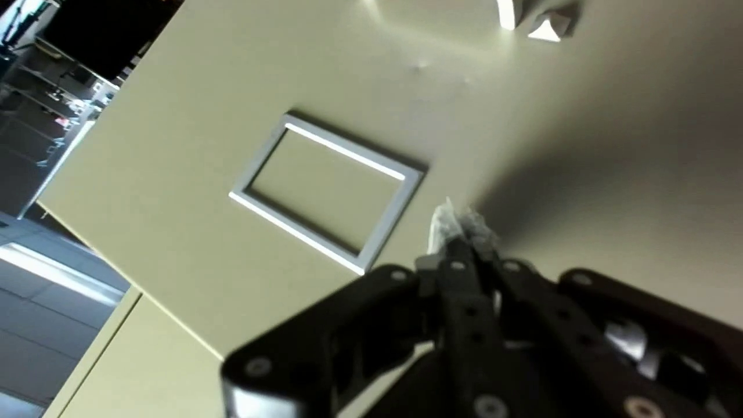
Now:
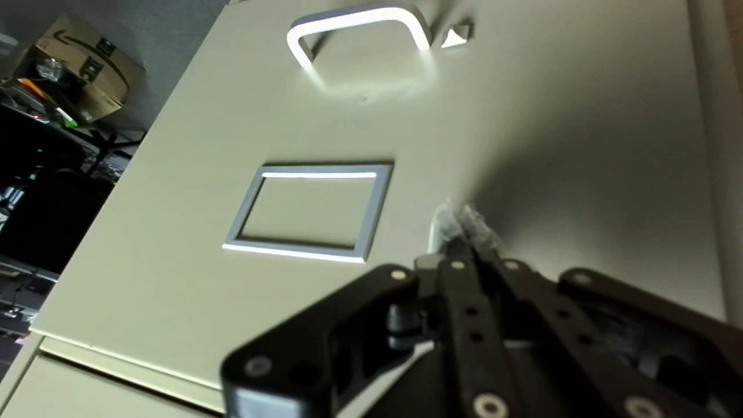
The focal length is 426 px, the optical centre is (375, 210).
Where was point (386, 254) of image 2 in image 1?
hidden
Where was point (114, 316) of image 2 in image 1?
[226, 262]
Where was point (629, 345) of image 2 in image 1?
on the gripper
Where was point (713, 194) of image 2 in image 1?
hidden
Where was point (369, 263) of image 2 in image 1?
hidden
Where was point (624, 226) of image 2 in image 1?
hidden
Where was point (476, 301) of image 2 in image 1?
on the gripper
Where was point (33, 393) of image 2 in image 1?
[163, 293]
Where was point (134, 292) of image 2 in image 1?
[243, 250]
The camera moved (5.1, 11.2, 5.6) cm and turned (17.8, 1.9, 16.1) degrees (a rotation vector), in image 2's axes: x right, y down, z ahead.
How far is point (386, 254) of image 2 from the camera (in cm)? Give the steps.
Match in image 1: hidden, so can't triangulate
Depth by eye ≈ 19.1 cm
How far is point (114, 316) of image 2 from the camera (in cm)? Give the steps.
Match in image 1: (226, 262)
Lens distortion: small
Without the rotation = (226, 262) rotated by (-17.8, -1.9, -16.1) degrees = (235, 455)
Parallax in y = 455 - 316 = 139 px
Pixels from centre = 455 - 210 = 245 px
Depth = (focal length · move down - pixels from centre · move ahead) / parallax = (426 · 11.2 - 245 · 5.6) / 139 = (4771.2 - 1372) / 139 = 3399.2 / 139 = 24.5 cm
